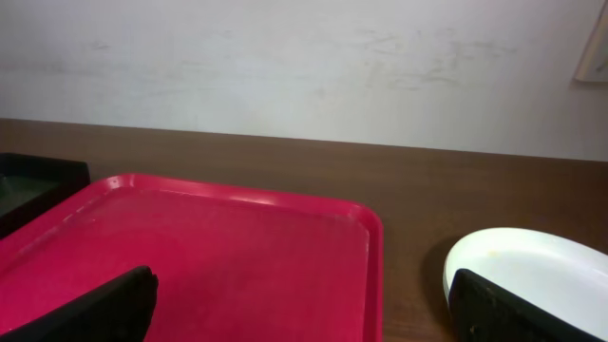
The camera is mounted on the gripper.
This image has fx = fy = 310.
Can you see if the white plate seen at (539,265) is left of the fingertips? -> Nope.
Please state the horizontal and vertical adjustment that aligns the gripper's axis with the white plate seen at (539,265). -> 24.9 cm to the right, 15.4 cm down.
